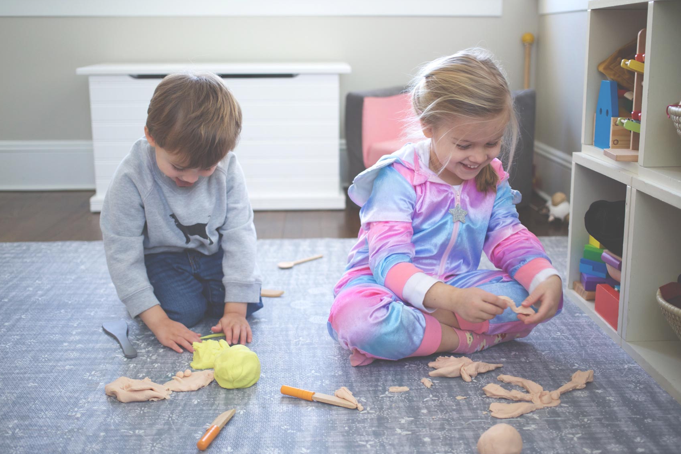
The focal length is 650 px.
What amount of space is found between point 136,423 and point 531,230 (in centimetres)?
134

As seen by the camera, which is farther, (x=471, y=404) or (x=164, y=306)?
(x=164, y=306)

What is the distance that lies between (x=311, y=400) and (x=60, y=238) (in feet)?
4.00

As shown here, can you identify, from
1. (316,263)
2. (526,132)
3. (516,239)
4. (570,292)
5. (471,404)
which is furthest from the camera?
(526,132)

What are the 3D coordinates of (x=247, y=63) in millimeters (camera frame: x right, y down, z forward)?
(-345, -606, 2399)

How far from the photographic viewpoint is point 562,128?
87.7 inches

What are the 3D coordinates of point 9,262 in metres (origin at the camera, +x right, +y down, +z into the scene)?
(-0.81, 0.09, 1.60)

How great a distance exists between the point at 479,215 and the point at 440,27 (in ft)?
5.21

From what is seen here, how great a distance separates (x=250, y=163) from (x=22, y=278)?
36.8 inches

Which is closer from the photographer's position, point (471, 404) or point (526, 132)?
point (471, 404)

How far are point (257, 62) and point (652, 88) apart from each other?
1.70 meters

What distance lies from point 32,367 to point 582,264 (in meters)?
1.04

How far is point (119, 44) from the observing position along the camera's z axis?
2.47 metres

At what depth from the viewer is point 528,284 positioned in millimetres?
1076

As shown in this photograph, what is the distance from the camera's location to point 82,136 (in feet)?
8.42

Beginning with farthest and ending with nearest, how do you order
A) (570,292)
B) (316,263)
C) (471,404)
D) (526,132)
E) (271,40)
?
(271,40) > (526,132) > (316,263) > (570,292) > (471,404)

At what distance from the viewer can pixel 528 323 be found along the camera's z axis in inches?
39.6

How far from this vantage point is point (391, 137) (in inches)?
88.0

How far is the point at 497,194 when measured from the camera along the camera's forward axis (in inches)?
45.1

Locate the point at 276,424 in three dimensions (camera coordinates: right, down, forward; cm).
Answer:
(-9, 27, 89)

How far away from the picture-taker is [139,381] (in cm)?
98

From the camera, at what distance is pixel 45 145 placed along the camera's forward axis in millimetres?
2547

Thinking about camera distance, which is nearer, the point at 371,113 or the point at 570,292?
the point at 570,292
